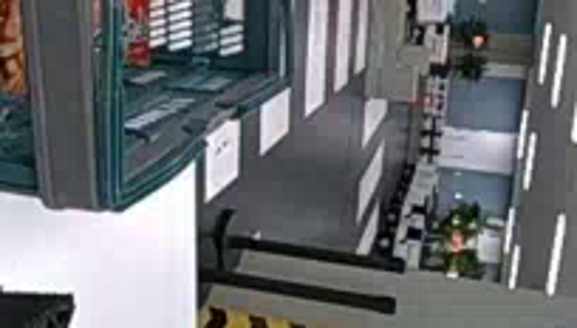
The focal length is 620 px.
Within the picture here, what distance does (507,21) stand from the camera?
11.042 metres

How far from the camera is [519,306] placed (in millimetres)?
3000

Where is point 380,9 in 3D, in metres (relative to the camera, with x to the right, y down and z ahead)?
(1.024, -1.721, 6.685)

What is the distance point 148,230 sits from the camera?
682 millimetres

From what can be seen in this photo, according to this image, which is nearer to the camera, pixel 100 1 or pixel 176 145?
pixel 100 1

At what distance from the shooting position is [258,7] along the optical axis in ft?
1.762

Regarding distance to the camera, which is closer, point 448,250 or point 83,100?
point 83,100

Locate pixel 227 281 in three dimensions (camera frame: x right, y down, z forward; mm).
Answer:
(-261, 502, 2716)

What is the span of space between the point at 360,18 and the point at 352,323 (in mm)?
3798

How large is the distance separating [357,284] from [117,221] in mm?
2763

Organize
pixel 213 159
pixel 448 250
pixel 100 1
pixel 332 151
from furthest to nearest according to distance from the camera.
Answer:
1. pixel 448 250
2. pixel 332 151
3. pixel 213 159
4. pixel 100 1

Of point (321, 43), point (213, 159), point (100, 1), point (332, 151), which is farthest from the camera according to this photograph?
point (332, 151)

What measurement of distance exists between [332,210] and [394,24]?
2.666 metres

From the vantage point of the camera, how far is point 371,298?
2556 millimetres

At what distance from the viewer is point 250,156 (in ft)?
10.872

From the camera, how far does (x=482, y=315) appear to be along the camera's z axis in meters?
2.918

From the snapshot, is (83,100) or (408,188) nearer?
(83,100)

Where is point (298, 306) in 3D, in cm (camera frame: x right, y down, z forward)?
(4.7, 64.3, 285.1)

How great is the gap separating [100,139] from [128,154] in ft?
0.215

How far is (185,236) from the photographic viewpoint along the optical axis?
78.2 centimetres

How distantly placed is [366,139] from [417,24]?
2.986 meters

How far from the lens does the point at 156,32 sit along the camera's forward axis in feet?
1.896

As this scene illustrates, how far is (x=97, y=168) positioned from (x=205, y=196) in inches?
99.03
